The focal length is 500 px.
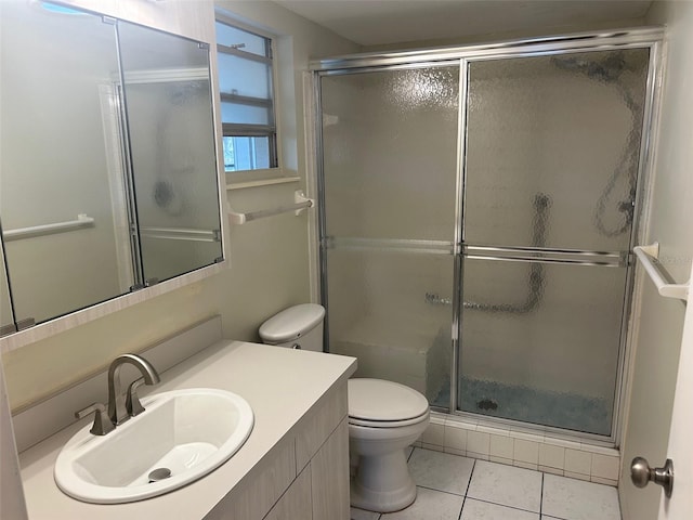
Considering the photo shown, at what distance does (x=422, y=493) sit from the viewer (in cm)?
231

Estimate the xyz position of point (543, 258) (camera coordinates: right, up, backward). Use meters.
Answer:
(0.92, 0.01, -2.35)

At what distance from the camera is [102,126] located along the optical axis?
1.35m

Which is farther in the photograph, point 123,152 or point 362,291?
point 362,291

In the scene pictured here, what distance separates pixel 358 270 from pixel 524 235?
880mm

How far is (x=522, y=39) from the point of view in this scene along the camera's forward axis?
2.17 m

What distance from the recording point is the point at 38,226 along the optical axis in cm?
120

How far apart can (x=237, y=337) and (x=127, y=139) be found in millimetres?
974

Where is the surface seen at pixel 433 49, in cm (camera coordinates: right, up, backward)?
(40, 98, -233)

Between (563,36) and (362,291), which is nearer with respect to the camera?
(563,36)

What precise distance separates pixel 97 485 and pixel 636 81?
7.73ft

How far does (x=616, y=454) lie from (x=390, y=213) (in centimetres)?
156

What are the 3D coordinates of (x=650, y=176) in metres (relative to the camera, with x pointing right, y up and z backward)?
(1.26, 0.35, -2.09)

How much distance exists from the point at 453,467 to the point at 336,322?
96 centimetres

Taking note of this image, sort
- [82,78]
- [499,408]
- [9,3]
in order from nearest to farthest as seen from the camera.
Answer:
1. [9,3]
2. [82,78]
3. [499,408]

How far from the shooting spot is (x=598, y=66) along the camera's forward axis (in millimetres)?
2133

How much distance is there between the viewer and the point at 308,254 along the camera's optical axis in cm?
270

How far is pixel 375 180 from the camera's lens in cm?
263

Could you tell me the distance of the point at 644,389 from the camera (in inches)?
73.2

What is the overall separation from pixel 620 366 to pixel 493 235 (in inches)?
32.8

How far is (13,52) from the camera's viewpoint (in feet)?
3.67

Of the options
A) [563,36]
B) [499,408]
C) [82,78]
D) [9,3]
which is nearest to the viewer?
[9,3]
